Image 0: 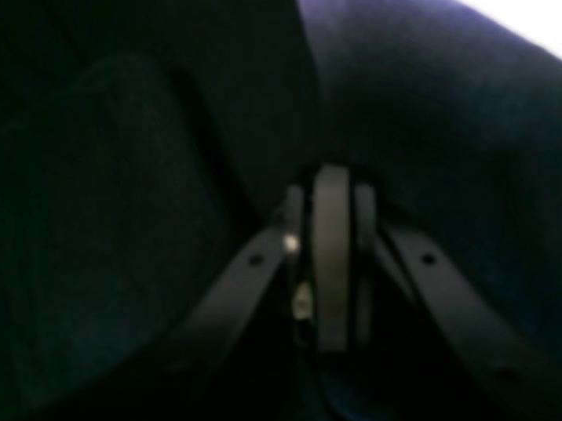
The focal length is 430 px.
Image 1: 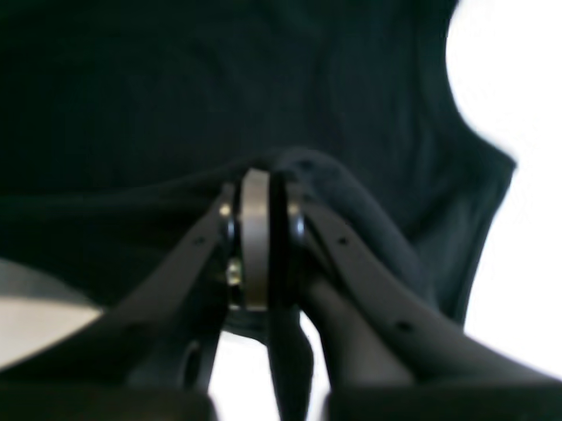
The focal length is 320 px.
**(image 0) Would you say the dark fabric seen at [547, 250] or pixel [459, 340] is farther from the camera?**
The dark fabric seen at [547, 250] is further away.

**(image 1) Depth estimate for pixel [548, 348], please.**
It's roughly 0.212 m from the lens.

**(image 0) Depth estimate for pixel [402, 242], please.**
0.084 m from the camera.

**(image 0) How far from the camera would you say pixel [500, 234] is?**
The depth is 0.107 m.

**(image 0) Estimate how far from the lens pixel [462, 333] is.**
I'd estimate 0.060 m.

